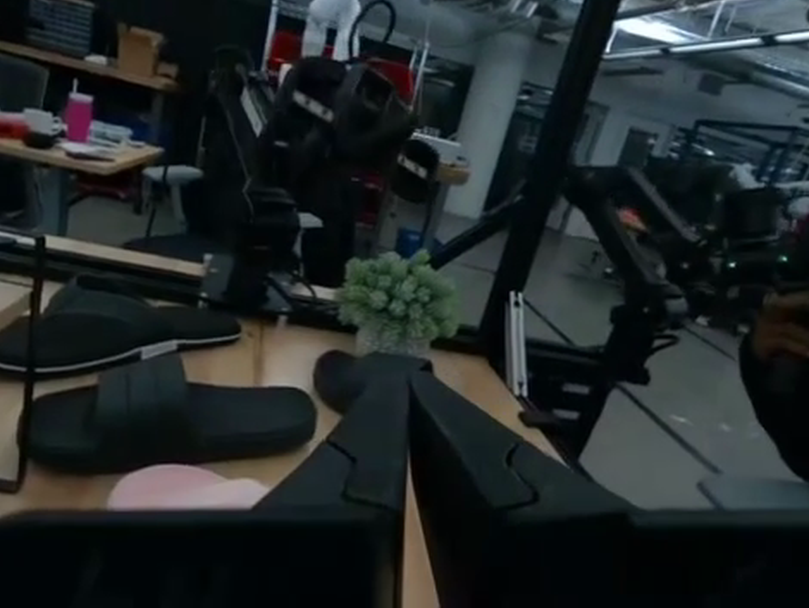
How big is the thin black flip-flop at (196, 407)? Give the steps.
Real size ≈ 23.7 cm
Edge pixels: (29, 427), (307, 395)
Apparent size = √((307 - 29)² + (427 - 395)²) = 280 px
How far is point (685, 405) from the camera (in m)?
3.21
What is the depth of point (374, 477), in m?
0.06
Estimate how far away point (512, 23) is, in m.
4.89
